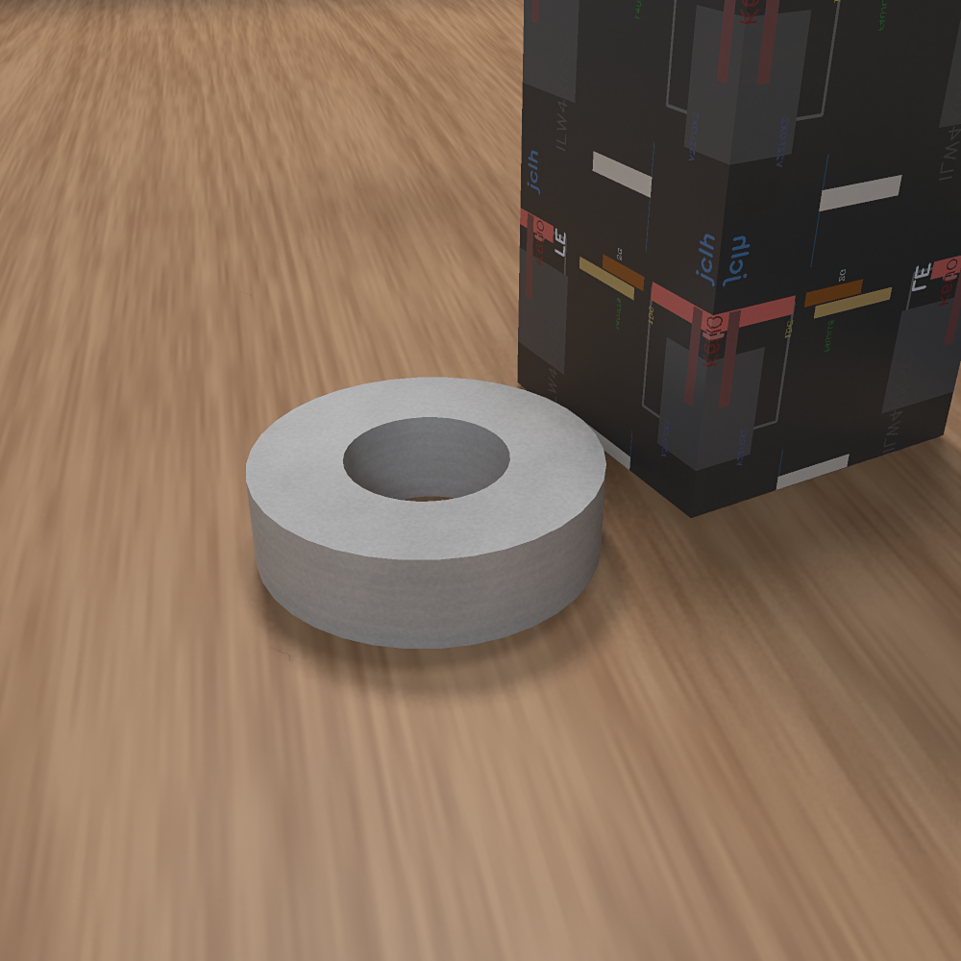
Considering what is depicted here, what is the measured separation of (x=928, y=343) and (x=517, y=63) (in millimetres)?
410

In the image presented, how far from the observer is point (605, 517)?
9.48 inches

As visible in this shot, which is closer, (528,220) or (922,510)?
(922,510)

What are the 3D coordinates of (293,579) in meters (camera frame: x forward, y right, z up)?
(0.208, -0.033, -0.017)

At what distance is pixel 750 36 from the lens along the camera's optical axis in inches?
7.52

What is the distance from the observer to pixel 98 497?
0.812 feet

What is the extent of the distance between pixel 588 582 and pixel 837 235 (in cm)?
8.1

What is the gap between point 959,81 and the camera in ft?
0.718

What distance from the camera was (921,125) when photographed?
21.9cm

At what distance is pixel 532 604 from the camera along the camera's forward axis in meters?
0.208

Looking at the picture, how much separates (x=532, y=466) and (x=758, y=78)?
7.8 cm

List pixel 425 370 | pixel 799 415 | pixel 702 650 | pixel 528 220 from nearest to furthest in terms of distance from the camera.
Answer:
pixel 702 650 → pixel 799 415 → pixel 528 220 → pixel 425 370

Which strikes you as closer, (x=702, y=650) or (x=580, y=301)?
(x=702, y=650)

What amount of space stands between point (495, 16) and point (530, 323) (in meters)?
0.508

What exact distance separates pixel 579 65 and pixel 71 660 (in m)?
0.149

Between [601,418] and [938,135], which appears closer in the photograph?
[938,135]

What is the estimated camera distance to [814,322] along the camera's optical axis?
230 mm

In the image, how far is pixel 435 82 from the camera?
572mm

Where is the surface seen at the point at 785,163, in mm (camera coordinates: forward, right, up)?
(207, 54, 56)

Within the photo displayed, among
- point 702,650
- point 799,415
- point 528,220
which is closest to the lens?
point 702,650

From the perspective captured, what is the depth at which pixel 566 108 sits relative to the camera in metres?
0.241

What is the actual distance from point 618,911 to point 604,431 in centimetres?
12.4

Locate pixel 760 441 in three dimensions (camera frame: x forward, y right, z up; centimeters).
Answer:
(23.9, 5.7, 0.8)
